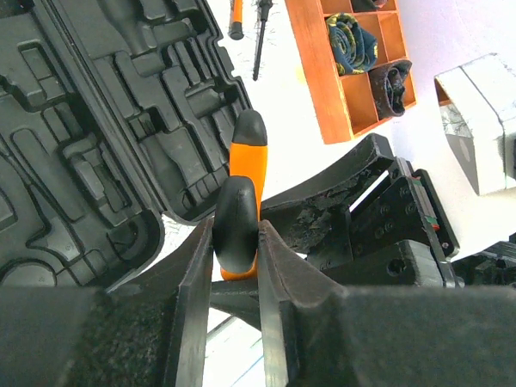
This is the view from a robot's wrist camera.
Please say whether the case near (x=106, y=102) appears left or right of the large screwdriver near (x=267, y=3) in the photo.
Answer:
Left.
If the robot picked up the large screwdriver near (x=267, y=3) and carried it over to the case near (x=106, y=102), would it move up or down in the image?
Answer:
Down.
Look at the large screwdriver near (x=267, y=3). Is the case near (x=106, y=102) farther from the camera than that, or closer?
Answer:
Closer.
